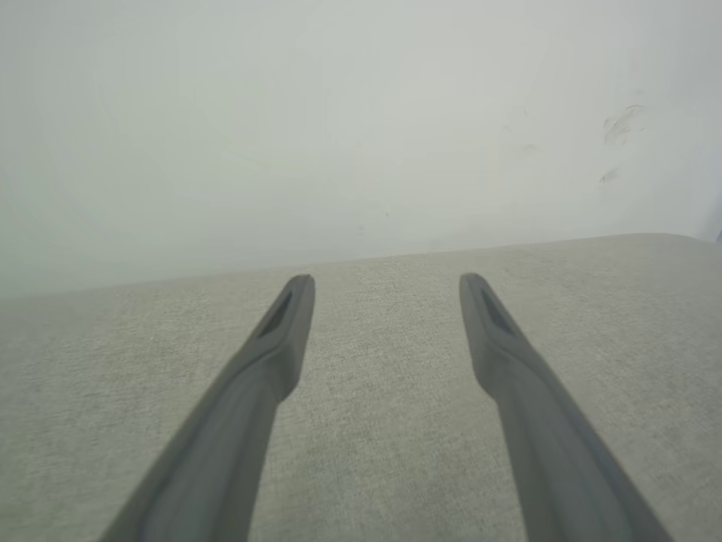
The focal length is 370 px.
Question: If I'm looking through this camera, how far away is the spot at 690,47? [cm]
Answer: 51.1

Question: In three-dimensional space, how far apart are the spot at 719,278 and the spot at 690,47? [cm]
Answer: 43.6

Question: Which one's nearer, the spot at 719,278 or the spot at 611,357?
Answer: spot at 611,357

